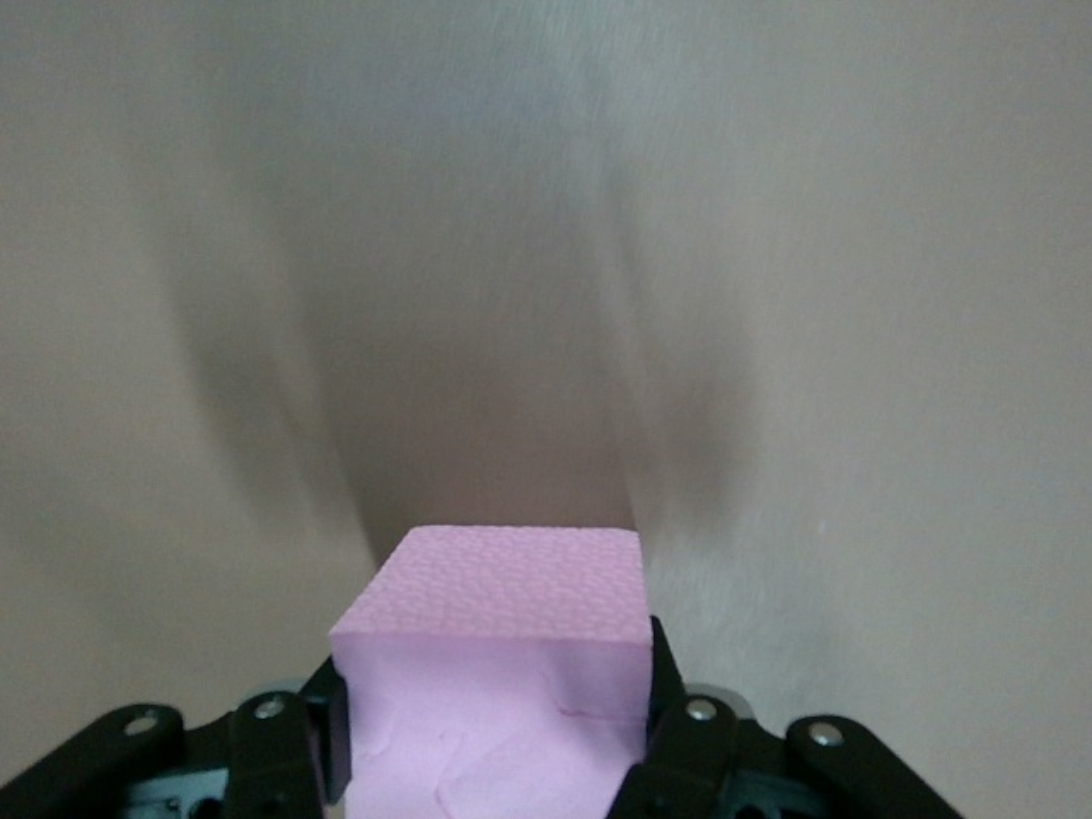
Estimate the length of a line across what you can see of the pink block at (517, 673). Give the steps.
Actual span ≈ 5.8 cm
Edges: (342, 673), (650, 673)
Apparent span = 650 − 342 = 308 px
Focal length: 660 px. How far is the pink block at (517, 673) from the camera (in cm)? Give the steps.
Depth = focal length × actual span / apparent span = 660 × 5.8 / 308 = 12.4 cm
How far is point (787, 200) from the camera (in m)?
0.16
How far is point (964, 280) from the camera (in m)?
0.16
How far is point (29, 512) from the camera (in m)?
0.19
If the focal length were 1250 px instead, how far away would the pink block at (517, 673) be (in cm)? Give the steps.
Depth = focal length × actual span / apparent span = 1250 × 5.8 / 308 = 23.5 cm
